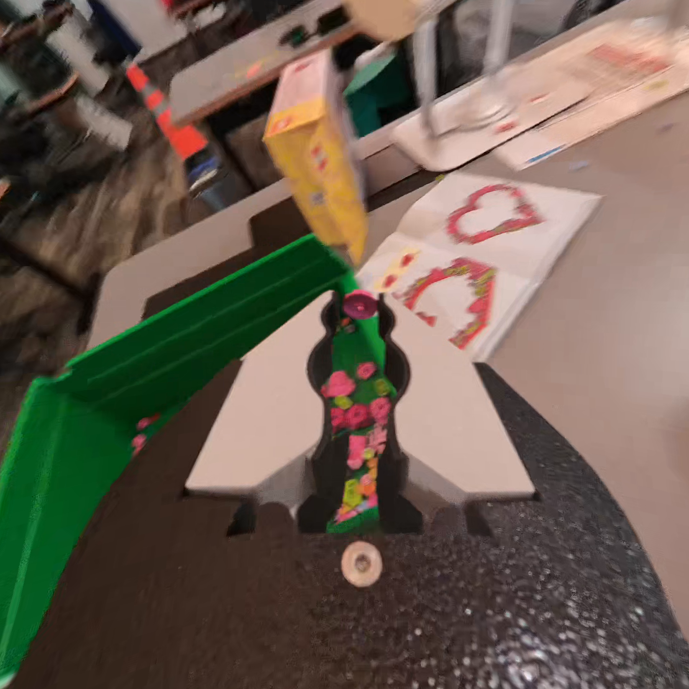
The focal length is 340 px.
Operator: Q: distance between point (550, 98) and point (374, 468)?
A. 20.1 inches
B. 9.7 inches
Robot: A
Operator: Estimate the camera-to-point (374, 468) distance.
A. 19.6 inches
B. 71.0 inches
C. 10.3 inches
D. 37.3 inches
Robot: C
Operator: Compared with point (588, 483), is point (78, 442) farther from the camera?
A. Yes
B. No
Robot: A
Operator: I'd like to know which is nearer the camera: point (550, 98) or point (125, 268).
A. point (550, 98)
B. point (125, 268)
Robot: A
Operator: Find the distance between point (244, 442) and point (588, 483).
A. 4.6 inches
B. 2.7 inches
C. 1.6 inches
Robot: B
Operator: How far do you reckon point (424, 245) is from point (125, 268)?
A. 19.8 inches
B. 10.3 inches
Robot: A
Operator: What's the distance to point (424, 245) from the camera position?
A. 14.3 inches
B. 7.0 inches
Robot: A
